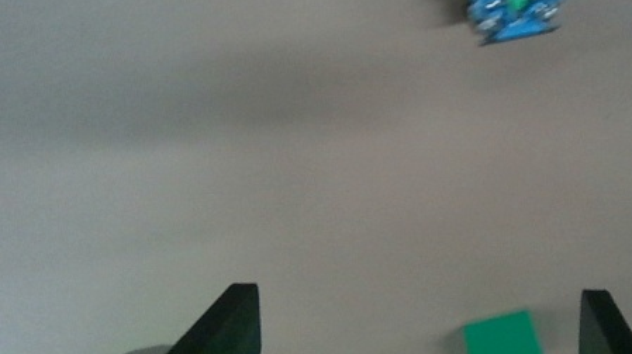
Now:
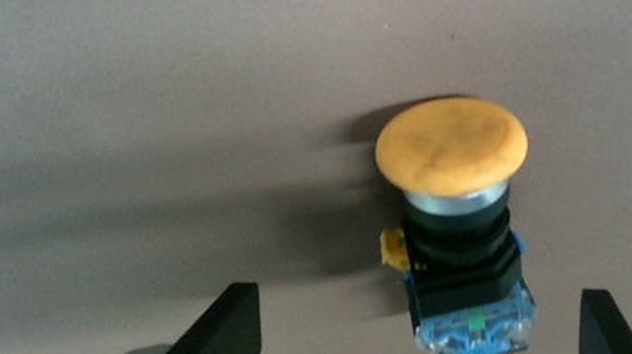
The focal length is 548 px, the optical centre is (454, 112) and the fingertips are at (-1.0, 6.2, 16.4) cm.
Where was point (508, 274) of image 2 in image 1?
out of view
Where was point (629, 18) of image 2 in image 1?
out of view
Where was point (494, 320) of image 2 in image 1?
[535, 0]
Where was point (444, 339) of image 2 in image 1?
[493, 17]
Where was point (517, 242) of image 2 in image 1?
out of view
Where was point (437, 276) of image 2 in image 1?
out of view
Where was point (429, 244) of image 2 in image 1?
out of view
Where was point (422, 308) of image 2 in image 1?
out of view
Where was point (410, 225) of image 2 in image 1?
out of view
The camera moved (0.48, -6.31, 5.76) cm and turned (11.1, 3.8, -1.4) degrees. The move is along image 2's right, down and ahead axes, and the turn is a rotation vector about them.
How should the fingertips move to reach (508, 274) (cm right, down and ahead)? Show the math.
In image 1: out of view, so can't triangulate
Estimated depth ≈ 15.1 cm
Right of the camera = (x - centre x) × depth / focal length = (508 - 454) × 15.1 / 548 = 1.5 cm
Down from the camera = (y - centre y) × depth / focal length = (274 - 112) × 15.1 / 548 = 4.5 cm
From the fingertips = (right, down, depth) - fingertips = (1.5, 4.5, 15.1) - (-1.0, 6.2, 16.4) = (2.5, -1.7, -1.3) cm
Would closing now pinch that exact spot? maybe
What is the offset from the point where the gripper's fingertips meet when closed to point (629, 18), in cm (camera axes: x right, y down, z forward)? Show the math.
In image 1: out of view, so can't triangulate
Estimated depth ≈ 15.8 cm
Right of the camera = (x - centre x) × depth / focal length = (629 - 454) × 15.8 / 548 = 5.0 cm
Down from the camera = (y - centre y) × depth / focal length = (18 - 112) × 15.8 / 548 = -2.7 cm
From the fingertips = (right, down, depth) - fingertips = (5.0, -2.7, 15.8) - (-1.0, 6.2, 16.4) = (6.0, -8.9, -0.6) cm
Would closing now pinch that exact spot? no
